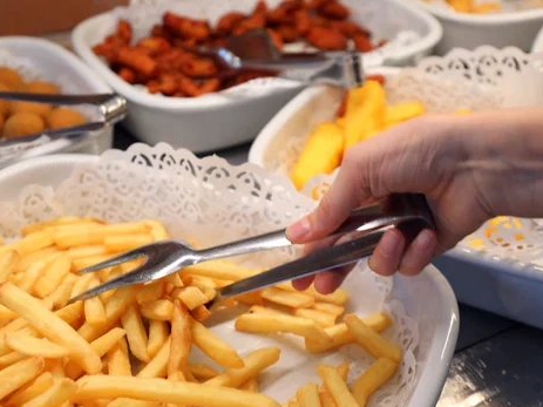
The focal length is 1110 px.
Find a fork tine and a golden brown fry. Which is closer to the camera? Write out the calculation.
Fork tine: at (112, 285), depth ≈ 58.4 cm
Golden brown fry: at (181, 394), depth ≈ 52.8 cm
Comparison: 52.8 < 58.4
Closer to the camera: golden brown fry
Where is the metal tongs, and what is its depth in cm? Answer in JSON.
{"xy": [299, 268], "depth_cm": 57.0}
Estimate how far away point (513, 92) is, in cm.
78.1
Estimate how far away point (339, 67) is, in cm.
80.3
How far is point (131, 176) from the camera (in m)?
0.68
